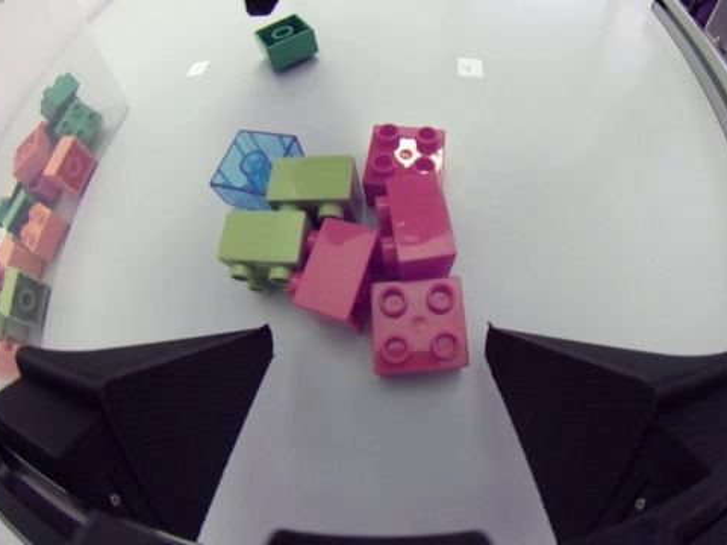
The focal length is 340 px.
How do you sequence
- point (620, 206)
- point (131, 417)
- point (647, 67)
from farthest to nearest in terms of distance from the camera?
point (647, 67), point (620, 206), point (131, 417)

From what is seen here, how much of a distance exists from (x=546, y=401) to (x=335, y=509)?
9.3cm

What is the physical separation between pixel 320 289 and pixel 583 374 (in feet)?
0.26

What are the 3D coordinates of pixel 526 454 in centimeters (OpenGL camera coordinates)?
(4.4, -5.1, -7.7)

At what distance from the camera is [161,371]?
0.178ft

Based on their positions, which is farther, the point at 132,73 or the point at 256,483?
the point at 132,73

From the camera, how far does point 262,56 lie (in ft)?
0.64

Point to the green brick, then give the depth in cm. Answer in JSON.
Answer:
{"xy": [287, 43], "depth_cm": 16.8}

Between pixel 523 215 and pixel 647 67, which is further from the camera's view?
pixel 647 67

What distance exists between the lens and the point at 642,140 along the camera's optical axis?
0.14 meters

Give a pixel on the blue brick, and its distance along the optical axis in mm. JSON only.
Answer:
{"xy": [255, 161], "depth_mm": 140}

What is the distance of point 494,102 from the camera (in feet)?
0.53

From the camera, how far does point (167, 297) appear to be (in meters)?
0.15

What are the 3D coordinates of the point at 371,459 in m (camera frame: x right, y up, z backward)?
(0.002, -0.071, -0.117)

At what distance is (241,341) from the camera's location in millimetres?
88

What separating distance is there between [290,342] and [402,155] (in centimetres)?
8.8

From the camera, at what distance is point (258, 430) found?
12.5cm

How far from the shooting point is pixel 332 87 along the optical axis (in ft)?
0.58

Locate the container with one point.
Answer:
[31,197]

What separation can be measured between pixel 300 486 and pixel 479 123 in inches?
7.35
